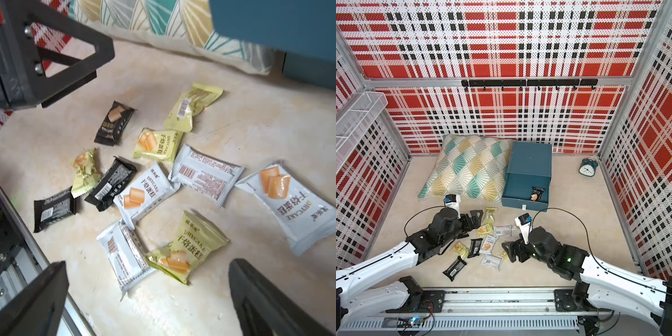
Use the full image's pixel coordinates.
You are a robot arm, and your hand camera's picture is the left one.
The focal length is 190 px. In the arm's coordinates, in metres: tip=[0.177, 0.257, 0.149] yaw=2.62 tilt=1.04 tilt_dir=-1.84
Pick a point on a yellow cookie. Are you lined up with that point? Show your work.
Yellow cookie: pixel (192, 245)
Where the gripper would land, going straight down: (196, 281)
Gap right in the picture ~ 0.005 m, after correcting for the viewing angle (in raw pixels, the point is left of the landing spot)
Gap up in the picture ~ 0.030 m
Picture right, in the arm's axes = (cos(yaw), sin(yaw)) = (cos(2.62), sin(2.62)) = (-0.867, 0.498)
Picture up, in the arm's axes = (-sin(yaw), cos(yaw)) = (-0.498, -0.867)
Move = gap right * picture right + gap up * picture up = 0.005 * (-0.867, 0.498) + 0.030 * (-0.498, -0.867) = (-0.019, -0.024) m
New position = tip + move = (0.177, 0.257) + (-0.019, -0.024) = (0.158, 0.233) m
Distance to move = sqrt((-0.019)**2 + (-0.024)**2) = 0.031 m
Lined up (within 0.02 m)? 0.031 >= 0.02, so no
